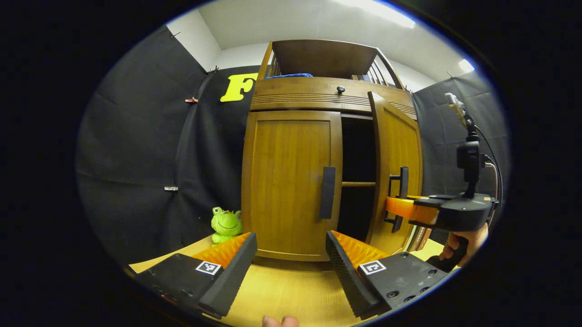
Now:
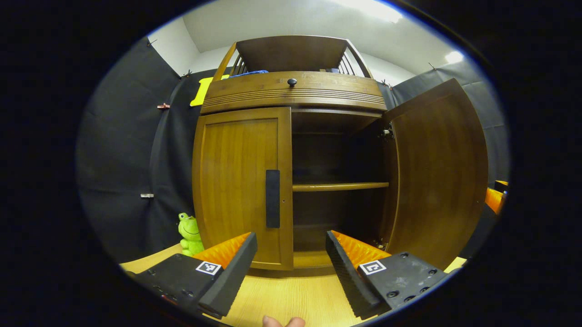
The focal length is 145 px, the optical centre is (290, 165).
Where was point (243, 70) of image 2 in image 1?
[278, 70]
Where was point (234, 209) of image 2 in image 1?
[285, 202]
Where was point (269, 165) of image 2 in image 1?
[322, 163]
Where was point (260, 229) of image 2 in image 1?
[309, 221]
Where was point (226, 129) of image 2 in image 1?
[280, 127]
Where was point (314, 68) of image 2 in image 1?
[348, 74]
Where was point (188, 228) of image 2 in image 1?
[223, 222]
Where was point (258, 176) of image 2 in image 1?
[311, 172]
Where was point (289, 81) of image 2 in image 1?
[338, 87]
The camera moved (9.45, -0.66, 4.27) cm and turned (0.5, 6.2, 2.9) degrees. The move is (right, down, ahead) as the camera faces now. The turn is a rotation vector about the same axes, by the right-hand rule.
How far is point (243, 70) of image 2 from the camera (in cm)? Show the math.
Match in image 1: (278, 70)
Lens distortion: too large to triangulate
Depth by eye: about 63.8 cm
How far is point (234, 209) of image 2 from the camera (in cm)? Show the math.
Match in image 1: (285, 202)
Lens distortion: too large to triangulate
Depth by eye: about 33.8 cm
